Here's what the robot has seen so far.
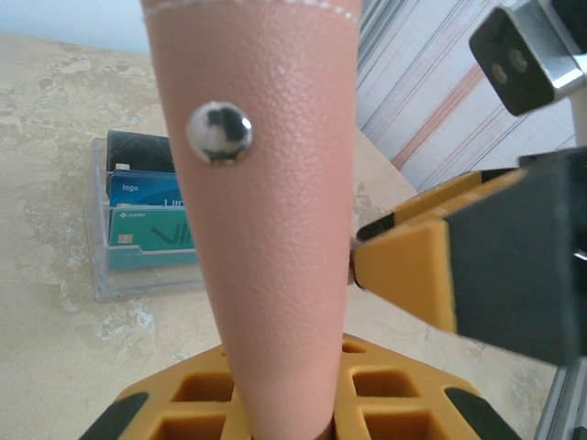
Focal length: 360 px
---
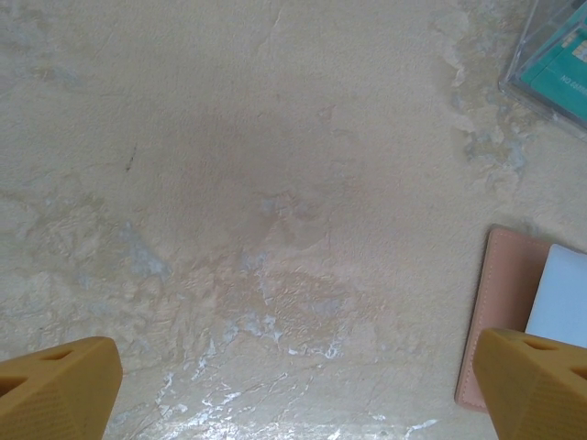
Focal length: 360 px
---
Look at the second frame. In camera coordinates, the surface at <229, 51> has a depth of 0.19 m.
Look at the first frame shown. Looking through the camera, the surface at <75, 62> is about 0.45 m away.
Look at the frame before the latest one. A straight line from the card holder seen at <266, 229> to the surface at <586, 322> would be 0.11 m long.
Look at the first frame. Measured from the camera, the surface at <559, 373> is 0.52 m away.
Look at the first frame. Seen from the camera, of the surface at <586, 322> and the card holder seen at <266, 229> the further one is the surface at <586, 322>.
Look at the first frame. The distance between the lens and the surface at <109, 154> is 0.29 m.
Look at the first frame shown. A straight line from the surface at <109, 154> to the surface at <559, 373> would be 0.66 m long.
